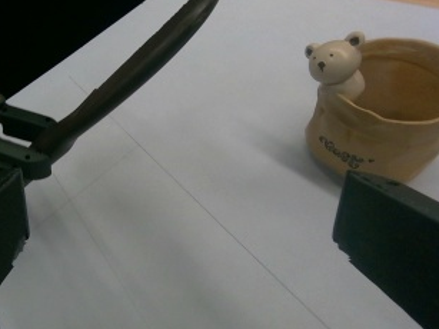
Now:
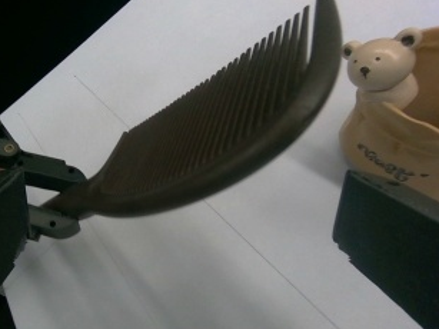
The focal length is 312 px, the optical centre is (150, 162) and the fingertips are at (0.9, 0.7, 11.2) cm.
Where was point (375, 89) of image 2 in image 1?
[330, 82]
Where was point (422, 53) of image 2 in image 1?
[371, 60]
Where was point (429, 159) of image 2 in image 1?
[374, 144]
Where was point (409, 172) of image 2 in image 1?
[360, 159]
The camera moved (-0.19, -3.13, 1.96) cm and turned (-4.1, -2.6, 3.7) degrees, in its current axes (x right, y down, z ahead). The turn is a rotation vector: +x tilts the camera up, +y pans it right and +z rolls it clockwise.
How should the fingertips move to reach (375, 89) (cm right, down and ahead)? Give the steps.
Same point in image 1: (330, 82)
Lens distortion: small
Corrected for the turn = (330, 82) rotated by (4.1, 2.6, -3.7) degrees = (347, 42)
Disparity in y = 42 − 89 = -47 px
Pixels from centre = 42 − 162 = -120 px
Depth = (focal length × move down − pixels from centre × move ahead) ÷ disparity = (312 × (-3.13) − (-120) × 1.96) ÷ (-47) = (-976.56 − (-235.2)) ÷ (-47) = -741.36 ÷ (-47) = 15.8 cm
Right of the camera = (x − centre x) × depth ÷ focal length = (375 − 150) × 15.8 ÷ 312 = 11.4 cm
Down from the camera = (y − centre y) × depth ÷ focal length = (89 − 162) × 15.8 ÷ 312 = -3.7 cm
From the fingertips = (right, down, depth) − fingertips = (11.4, -3.7, 15.8) − (0.9, 0.7, 11.2) = (10.5, -4.4, 4.6) cm
Is that point where the fingertips would close? no
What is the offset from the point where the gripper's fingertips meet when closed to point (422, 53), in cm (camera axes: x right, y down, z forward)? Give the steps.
Same point in image 1: (371, 60)
Lens distortion: small
Corrected for the turn = (371, 60) rotated by (4.1, 2.6, -3.7) degrees = (392, 15)
Disparity in y = 15 − 53 = -38 px
Pixels from centre = 15 − 162 = -147 px
Depth = (focal length × move down − pixels from centre × move ahead) ÷ disparity = (312 × (-3.13) − (-147) × 1.96) ÷ (-38) = (-976.56 − (-288.12)) ÷ (-38) = -688.44 ÷ (-38) = 18.1 cm
Right of the camera = (x − centre x) × depth ÷ focal length = (422 − 150) × 18.1 ÷ 312 = 15.8 cm
Down from the camera = (y − centre y) × depth ÷ focal length = (53 − 162) × 18.1 ÷ 312 = -6.3 cm
From the fingertips = (right, down, depth) − fingertips = (15.8, -6.3, 18.1) − (0.9, 0.7, 11.2) = (14.9, -7.0, 6.9) cm
Is that point where the fingertips would close? no
